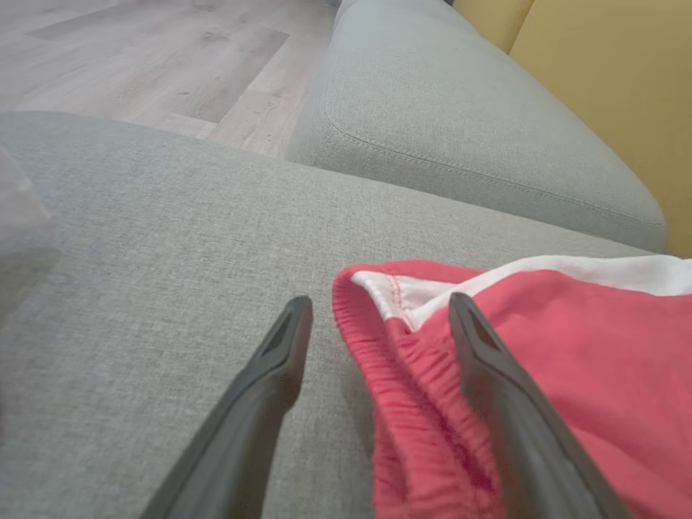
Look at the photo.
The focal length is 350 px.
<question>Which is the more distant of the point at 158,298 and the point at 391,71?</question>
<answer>The point at 391,71 is further.</answer>
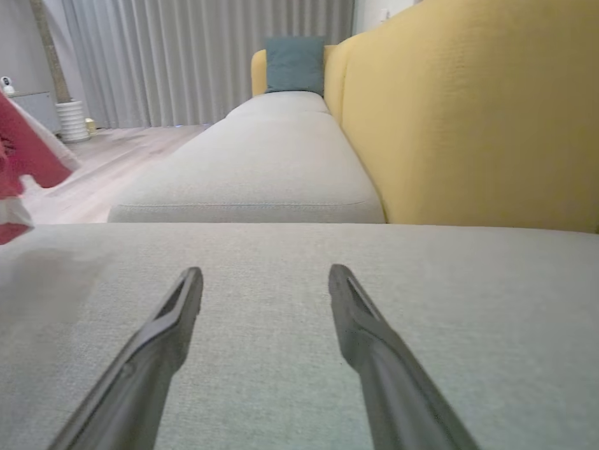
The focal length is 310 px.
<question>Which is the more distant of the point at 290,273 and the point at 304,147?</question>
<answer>The point at 304,147 is further.</answer>
